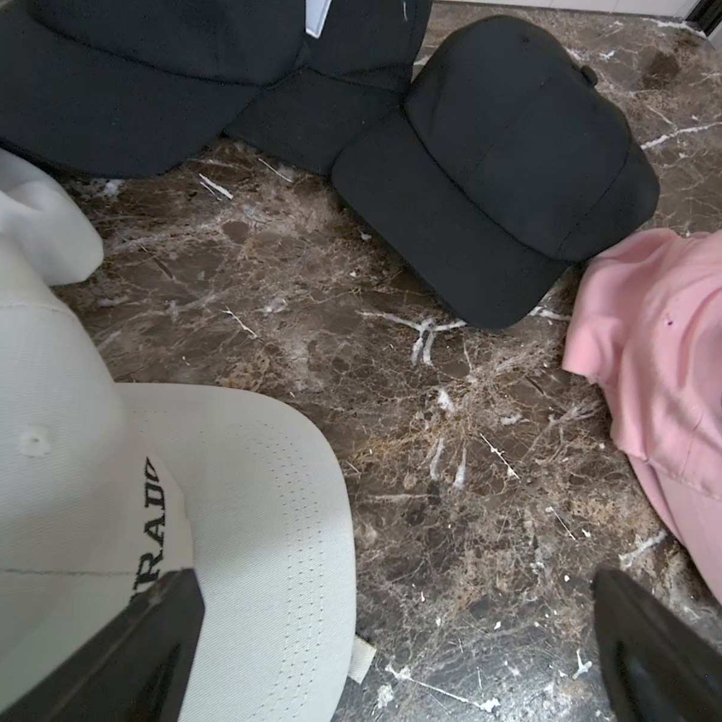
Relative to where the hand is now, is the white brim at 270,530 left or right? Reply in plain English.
Relative to the gripper, the white brim at 270,530 is on the left.
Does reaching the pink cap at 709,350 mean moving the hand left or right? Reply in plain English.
Compared with the jaws, the pink cap at 709,350 is off to the right.
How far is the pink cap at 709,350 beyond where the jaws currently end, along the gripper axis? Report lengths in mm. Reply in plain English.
The pink cap at 709,350 lies ahead of the gripper tips, along the gripper axis, by 155 millimeters.
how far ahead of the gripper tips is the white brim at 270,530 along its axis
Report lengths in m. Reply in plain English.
The remaining forward travel before the fingers are even with the white brim at 270,530 is 0.079 meters.
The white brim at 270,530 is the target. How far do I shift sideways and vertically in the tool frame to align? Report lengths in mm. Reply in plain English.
The in-plane displacement from the gripper axis to the white brim at 270,530 amounts to 60 millimeters to the left and 71 millimeters down.
